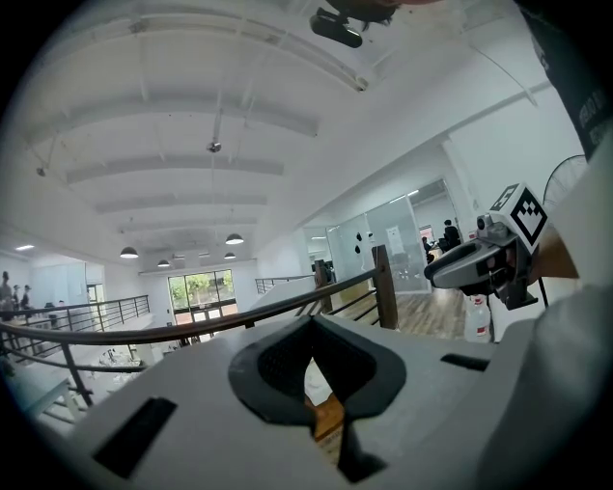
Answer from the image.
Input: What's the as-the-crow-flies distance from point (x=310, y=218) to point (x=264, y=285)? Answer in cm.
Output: 439.1 centimetres
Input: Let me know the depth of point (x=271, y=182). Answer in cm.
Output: 414.3 centimetres
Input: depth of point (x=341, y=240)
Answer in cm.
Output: 505.7 centimetres
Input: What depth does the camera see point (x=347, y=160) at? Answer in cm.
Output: 204.1 centimetres
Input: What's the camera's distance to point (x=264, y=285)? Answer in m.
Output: 6.281 metres
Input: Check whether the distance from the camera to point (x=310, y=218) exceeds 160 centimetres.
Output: yes
